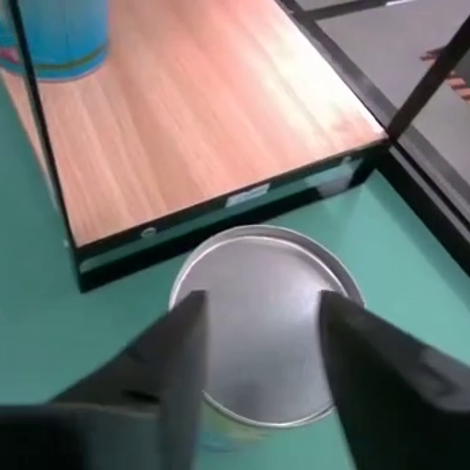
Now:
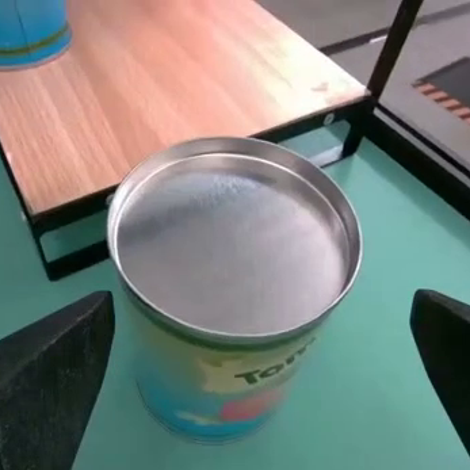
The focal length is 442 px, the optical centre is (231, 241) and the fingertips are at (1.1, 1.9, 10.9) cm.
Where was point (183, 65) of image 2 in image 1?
[214, 89]
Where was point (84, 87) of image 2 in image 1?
[121, 106]
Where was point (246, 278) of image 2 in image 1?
[266, 367]
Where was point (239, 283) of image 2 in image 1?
[260, 371]
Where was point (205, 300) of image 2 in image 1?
[234, 382]
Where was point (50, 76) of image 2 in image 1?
[90, 92]
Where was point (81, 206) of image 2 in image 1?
[118, 237]
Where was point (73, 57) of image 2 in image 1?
[111, 70]
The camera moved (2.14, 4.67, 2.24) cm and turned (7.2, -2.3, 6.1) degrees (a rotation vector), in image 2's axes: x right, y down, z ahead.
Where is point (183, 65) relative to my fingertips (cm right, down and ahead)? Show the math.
In image 1: (214, 89)
Lens distortion: small
With the camera's turn undone = (214, 89) rotated by (-7.2, 2.3, -6.1) degrees = (219, 151)
Shift in y = 151 - 65 = 86 px
Pixels from centre = 151 - 241 = -90 px
Depth = (focal length * move down - pixels from centre * move ahead) / shift = (442 * 4.67 - (-90) * 2.24) / 86 = (2064.14 - (-201.6)) / 86 = 2265.74 / 86 = 26.3 cm
Right of the camera = (x - centre x) * depth / focal length = (183 - 231) * 26.3 / 442 = -2.9 cm
Down from the camera = (y - centre y) * depth / focal length = (65 - 241) * 26.3 / 442 = -10.5 cm
Offset = (right, down, depth) - fingertips = (-2.9, -10.5, 26.3) - (1.1, 1.9, 10.9) = (-4.0, -12.4, 15.4) cm
Is that point where the fingertips would close? no
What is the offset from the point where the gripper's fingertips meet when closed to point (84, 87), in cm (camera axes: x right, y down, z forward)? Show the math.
In image 1: (121, 106)
Lens distortion: small
With the camera's turn undone = (121, 106) rotated by (-7.2, 2.3, -6.1) degrees = (132, 177)
Shift in y = 177 - 87 = 90 px
Pixels from centre = 177 - 241 = -64 px
Depth = (focal length * move down - pixels from centre * move ahead) / shift = (442 * 4.67 - (-64) * 2.24) / 90 = (2064.14 - (-143.36)) / 90 = 2207.5 / 90 = 24.5 cm
Right of the camera = (x - centre x) * depth / focal length = (84 - 231) * 24.5 / 442 = -8.1 cm
Down from the camera = (y - centre y) * depth / focal length = (87 - 241) * 24.5 / 442 = -8.5 cm
Offset = (right, down, depth) - fingertips = (-8.1, -8.5, 24.5) - (1.1, 1.9, 10.9) = (-9.2, -10.4, 13.6) cm
Is that point where the fingertips would close? no
